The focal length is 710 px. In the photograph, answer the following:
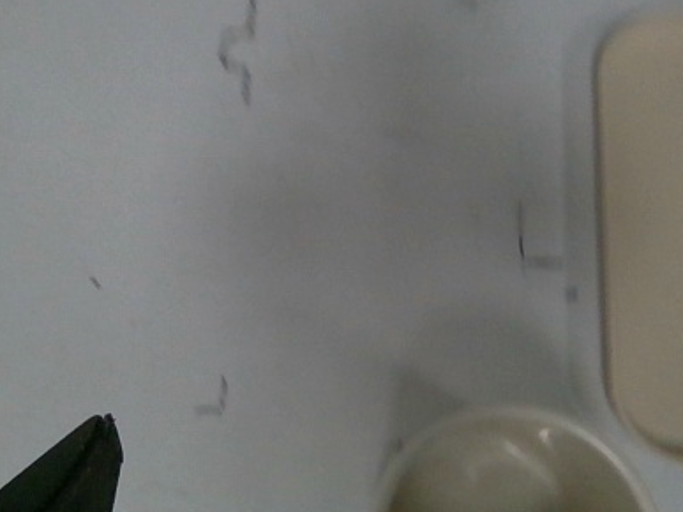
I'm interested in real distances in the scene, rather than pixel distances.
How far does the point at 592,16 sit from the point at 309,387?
23.8 cm

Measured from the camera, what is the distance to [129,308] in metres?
0.323

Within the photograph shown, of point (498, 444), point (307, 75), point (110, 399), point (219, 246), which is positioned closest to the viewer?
point (498, 444)

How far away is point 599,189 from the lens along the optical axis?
0.342 meters

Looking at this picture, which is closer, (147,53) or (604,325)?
(604,325)

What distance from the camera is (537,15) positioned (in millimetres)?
368

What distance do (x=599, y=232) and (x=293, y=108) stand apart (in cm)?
15.9

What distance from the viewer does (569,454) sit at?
0.238m

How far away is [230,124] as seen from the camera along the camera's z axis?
34.9 centimetres

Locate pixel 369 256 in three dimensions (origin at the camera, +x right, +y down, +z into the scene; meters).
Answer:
(0.013, 0.001, 0.332)

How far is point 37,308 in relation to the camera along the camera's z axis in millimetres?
322

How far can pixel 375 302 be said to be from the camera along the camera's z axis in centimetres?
32.6

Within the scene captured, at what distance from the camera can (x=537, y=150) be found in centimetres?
34.8

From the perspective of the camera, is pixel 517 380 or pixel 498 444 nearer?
pixel 498 444

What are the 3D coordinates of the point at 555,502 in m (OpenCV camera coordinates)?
(0.090, 0.103, 0.294)

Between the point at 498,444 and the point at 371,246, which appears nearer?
the point at 498,444

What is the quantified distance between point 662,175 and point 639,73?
0.181 ft

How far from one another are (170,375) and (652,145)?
0.837 ft

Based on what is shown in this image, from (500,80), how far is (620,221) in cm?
9.2

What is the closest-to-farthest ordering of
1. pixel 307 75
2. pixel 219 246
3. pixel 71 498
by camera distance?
1. pixel 71 498
2. pixel 219 246
3. pixel 307 75

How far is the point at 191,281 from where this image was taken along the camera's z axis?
1.074ft

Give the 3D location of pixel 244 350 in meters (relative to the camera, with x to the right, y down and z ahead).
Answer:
(-0.044, 0.043, 0.319)

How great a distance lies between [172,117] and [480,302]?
6.90 inches
